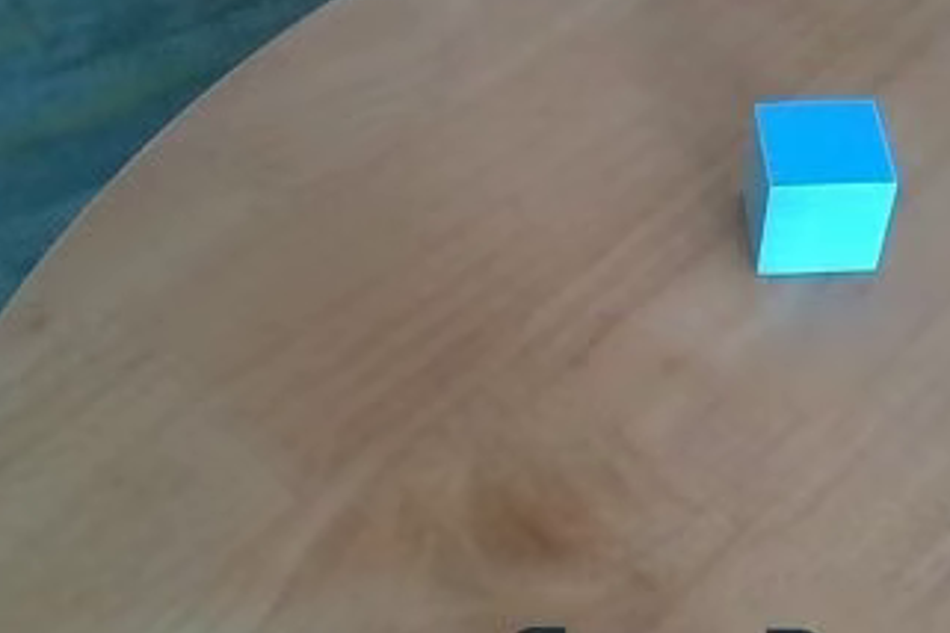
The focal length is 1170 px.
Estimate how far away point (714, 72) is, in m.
0.34
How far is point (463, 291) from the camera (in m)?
0.29
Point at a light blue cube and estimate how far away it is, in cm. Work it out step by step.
Location: (821, 178)
Edge pixels: (822, 102), (822, 273)
Span in the image = 273 - 102 = 171 px
Actual span ~ 4.1 cm
Distance from the camera = focal length * actual span / span in the image = 1170 * 4.1 / 171 = 28.1 cm
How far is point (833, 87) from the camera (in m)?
0.33
